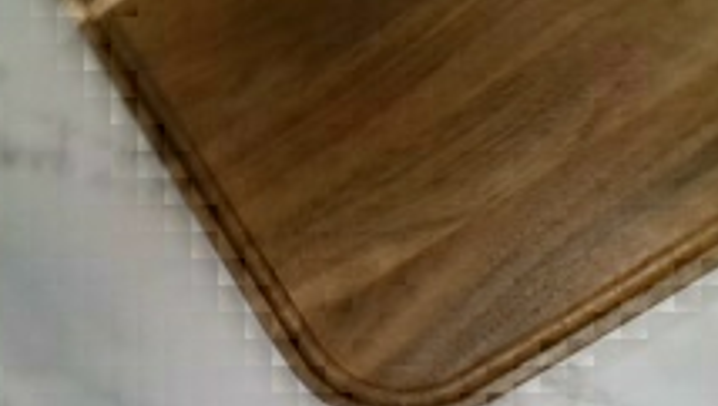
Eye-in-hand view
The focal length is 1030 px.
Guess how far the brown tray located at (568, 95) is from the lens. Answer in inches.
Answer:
16.2 in
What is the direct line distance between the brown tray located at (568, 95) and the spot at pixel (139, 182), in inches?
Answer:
7.2 in
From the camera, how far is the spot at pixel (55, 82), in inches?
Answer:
17.7 in
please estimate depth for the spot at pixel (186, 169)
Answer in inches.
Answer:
16.9 in
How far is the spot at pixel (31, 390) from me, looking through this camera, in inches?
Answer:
17.4 in
